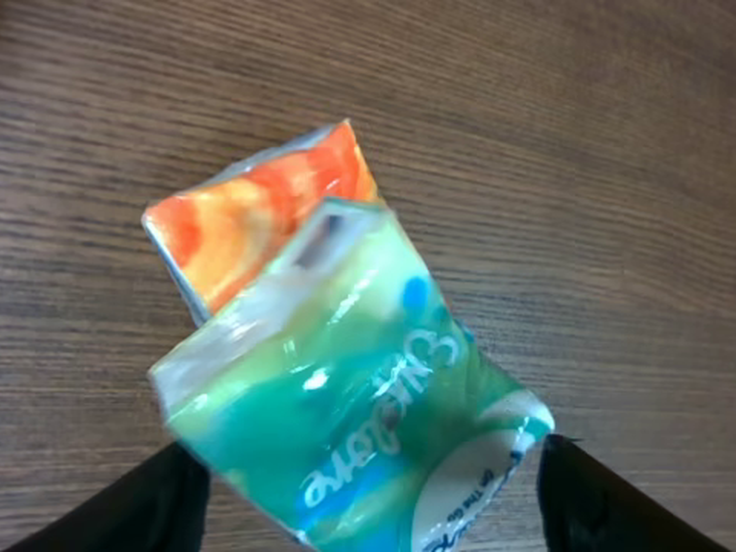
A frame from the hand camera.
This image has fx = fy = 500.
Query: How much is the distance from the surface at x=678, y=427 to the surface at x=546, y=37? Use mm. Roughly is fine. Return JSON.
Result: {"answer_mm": 165}
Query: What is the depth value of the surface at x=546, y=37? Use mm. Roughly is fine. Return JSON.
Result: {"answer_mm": 179}
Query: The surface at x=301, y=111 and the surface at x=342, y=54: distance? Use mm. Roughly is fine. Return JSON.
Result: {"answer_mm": 23}
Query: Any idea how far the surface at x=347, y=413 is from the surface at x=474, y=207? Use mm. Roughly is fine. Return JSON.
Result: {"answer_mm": 95}
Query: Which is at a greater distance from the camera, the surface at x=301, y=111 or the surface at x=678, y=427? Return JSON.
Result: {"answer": "surface at x=678, y=427"}
